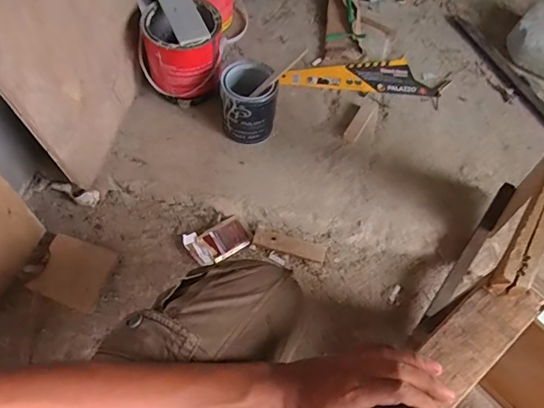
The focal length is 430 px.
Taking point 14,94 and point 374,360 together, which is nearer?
point 374,360

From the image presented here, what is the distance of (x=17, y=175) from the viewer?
789 millimetres

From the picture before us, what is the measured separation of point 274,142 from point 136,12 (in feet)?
1.257

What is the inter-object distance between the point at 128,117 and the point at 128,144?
0.211 ft

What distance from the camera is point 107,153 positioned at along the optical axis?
0.835 meters

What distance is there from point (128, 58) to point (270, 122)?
1.062 ft

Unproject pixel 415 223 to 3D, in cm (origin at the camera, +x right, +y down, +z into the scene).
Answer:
(27.0, 3.6, 82.3)

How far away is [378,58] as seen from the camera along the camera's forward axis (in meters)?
1.022

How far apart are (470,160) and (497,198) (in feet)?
0.381

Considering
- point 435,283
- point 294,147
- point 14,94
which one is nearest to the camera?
point 14,94

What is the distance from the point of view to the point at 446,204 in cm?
85.0

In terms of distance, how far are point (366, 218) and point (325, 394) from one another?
1.528ft

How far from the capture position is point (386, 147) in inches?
35.62

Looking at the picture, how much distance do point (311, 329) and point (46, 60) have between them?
0.610 m

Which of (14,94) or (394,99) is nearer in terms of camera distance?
(14,94)

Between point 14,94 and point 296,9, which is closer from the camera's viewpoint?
point 14,94

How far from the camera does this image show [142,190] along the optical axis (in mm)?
824

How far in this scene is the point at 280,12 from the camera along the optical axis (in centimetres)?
109.3

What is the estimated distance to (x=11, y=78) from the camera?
22.12 inches

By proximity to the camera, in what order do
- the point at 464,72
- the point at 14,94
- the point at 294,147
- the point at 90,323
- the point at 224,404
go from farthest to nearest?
the point at 464,72, the point at 294,147, the point at 90,323, the point at 14,94, the point at 224,404

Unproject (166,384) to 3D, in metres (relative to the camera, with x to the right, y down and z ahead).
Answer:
(-0.088, 0.151, 0.356)

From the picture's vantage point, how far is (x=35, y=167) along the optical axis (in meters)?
0.783

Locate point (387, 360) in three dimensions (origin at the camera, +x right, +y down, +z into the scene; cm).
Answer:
(10.7, 14.4, 40.1)
